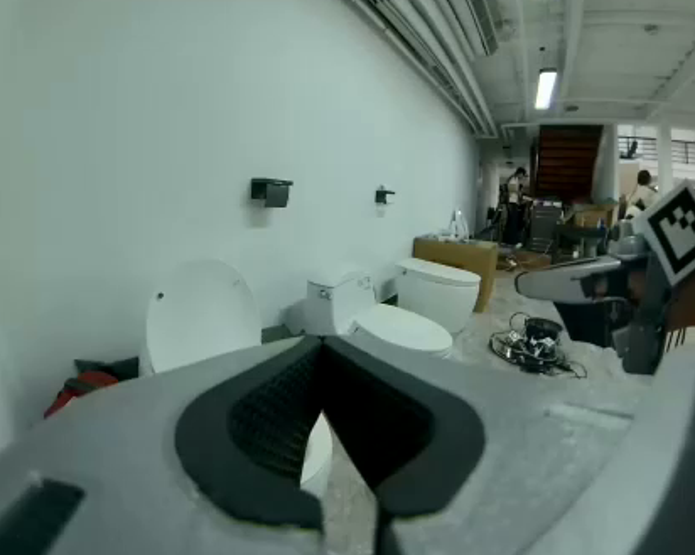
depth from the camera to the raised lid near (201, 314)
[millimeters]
About 734 millimeters
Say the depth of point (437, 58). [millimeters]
About 1964 millimeters
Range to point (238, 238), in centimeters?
About 112.2 centimeters
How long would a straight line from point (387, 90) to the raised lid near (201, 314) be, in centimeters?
About 218.7 centimeters
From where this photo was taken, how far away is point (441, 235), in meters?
About 2.862 meters
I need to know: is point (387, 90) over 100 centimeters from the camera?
Yes
